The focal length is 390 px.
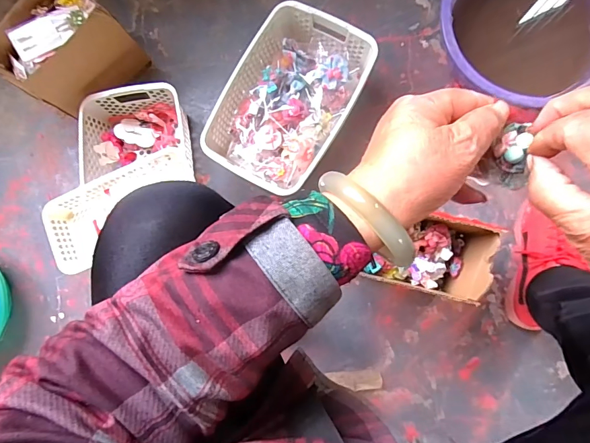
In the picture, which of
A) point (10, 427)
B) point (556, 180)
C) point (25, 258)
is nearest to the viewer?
point (10, 427)

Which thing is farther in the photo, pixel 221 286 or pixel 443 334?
pixel 443 334

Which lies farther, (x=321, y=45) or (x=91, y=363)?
(x=321, y=45)

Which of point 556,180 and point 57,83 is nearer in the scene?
point 556,180

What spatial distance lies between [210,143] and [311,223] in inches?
19.18

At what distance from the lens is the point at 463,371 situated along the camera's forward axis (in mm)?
706

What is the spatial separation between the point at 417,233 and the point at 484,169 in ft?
1.217

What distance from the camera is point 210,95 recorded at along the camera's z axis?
773 mm

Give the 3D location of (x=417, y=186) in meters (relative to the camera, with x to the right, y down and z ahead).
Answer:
(0.067, -0.020, 0.227)

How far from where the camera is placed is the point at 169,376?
210 millimetres

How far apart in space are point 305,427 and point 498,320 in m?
0.534

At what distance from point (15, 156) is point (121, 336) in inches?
30.92

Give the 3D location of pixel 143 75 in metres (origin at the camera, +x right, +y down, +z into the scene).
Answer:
(-0.312, -0.300, 0.776)

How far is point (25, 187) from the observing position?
2.535 feet

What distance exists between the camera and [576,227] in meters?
0.228

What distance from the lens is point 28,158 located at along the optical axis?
779 millimetres

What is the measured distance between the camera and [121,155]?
0.740 m

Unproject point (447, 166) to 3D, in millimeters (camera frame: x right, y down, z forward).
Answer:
(83, -30, 227)

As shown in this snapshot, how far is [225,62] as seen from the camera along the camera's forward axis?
0.774m

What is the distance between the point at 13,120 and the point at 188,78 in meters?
0.390

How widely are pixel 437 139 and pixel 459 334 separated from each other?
0.572 meters

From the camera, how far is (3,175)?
2.553 feet

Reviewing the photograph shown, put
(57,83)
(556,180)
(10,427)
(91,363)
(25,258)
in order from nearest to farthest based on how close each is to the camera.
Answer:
1. (10,427)
2. (91,363)
3. (556,180)
4. (57,83)
5. (25,258)
